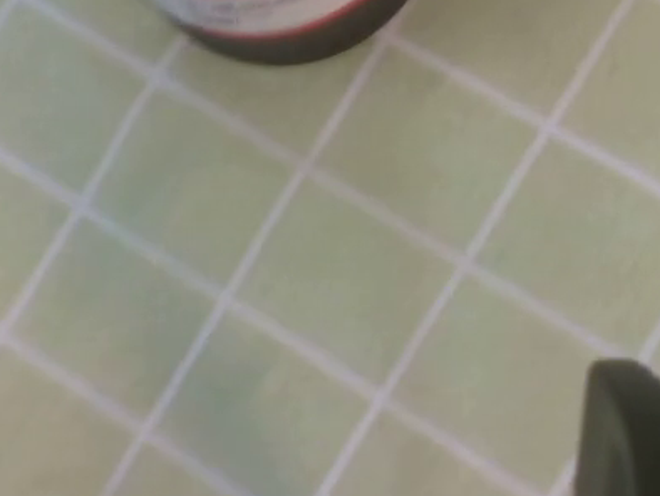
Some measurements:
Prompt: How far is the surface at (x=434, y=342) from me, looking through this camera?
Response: 0.258 meters

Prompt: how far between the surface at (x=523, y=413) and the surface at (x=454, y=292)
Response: 0.034 meters

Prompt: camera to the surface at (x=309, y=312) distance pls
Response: 0.263 meters

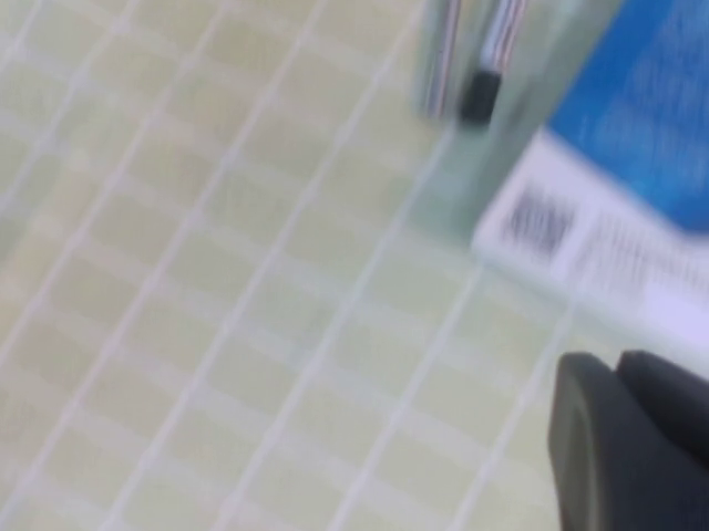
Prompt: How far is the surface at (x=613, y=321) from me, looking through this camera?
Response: 0.319 meters

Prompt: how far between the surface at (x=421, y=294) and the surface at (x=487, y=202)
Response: 0.057 meters

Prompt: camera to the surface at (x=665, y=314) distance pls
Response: 0.289 meters

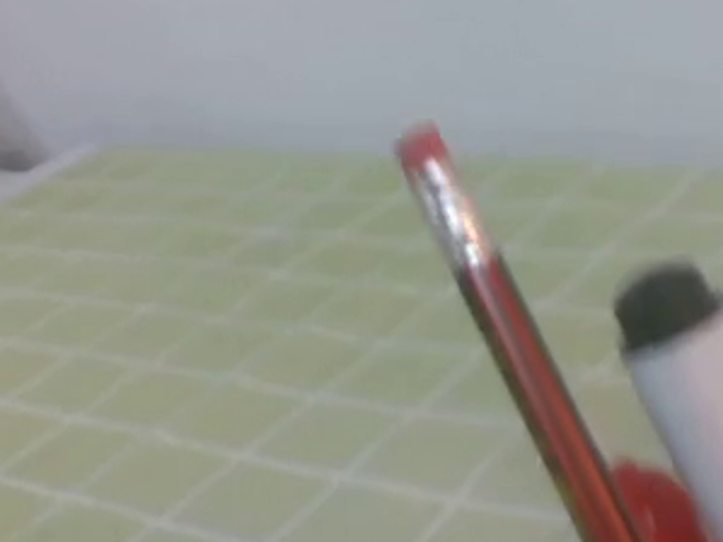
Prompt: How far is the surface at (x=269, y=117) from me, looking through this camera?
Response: 0.802 meters

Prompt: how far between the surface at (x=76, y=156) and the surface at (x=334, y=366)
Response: 0.396 meters

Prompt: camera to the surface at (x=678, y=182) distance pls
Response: 0.620 meters

